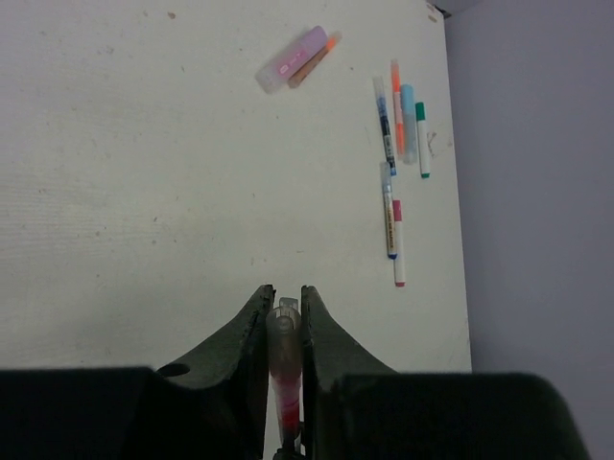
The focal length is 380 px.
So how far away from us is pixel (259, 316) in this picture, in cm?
11.0 centimetres
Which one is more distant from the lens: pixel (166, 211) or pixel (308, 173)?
pixel (308, 173)
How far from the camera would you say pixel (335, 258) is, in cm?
44.7 centimetres
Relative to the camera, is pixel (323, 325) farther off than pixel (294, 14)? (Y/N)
N
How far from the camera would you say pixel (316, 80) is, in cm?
44.5 centimetres
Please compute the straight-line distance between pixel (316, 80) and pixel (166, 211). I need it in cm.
24.7 centimetres
